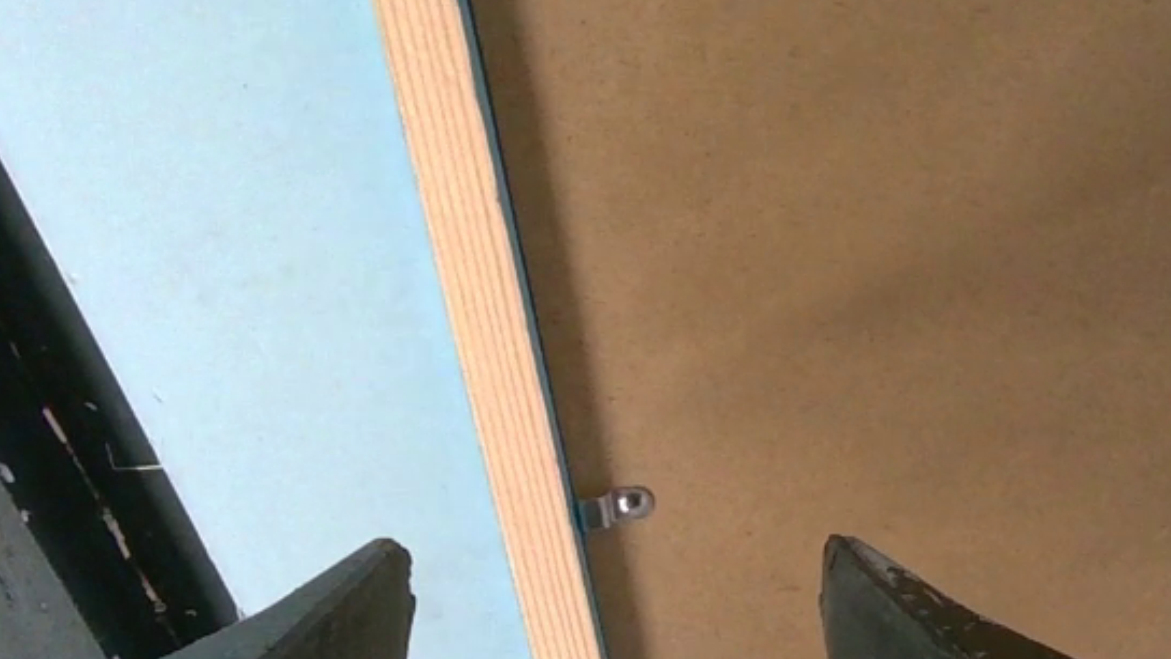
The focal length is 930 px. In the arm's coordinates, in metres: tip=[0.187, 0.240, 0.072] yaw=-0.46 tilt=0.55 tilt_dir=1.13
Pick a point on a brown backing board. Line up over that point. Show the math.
Brown backing board: pixel (1017, 214)
Spot straight below the gripper: (618, 452)
Offset right in the image ≈ 0.077 m
Offset up in the image ≈ 0.050 m
Image right, in the arm's axes = (cos(yaw), sin(yaw)) = (cos(-0.46), sin(-0.46)) = (0.896, -0.444)
Image up, in the arm's axes = (-sin(yaw), cos(yaw)) = (0.444, 0.896)
Move = offset right · image right + offset up · image up = 0.077 · (0.896, -0.444) + 0.050 · (0.444, 0.896) = (0.091, 0.011) m
Target = tip + move = (0.187, 0.240) + (0.091, 0.011) = (0.278, 0.251) m
Distance to move = √(0.091² + 0.011²) = 0.092 m
Lined up already (within 0.02 m)? 0.092 ≥ 0.02, so no
